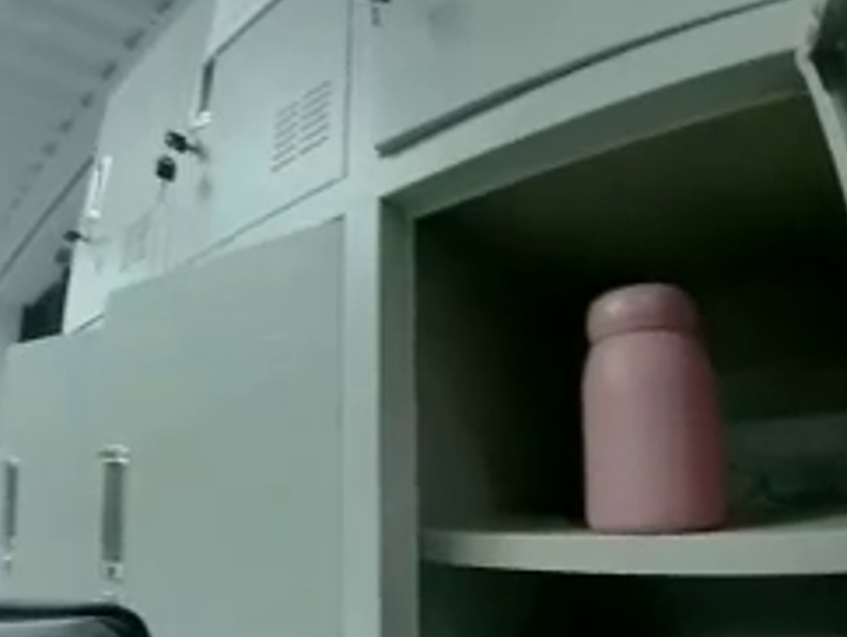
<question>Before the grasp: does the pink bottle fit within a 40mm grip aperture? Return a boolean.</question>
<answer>false</answer>
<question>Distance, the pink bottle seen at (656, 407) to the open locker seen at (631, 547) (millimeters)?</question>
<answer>That's roughly 74mm.</answer>
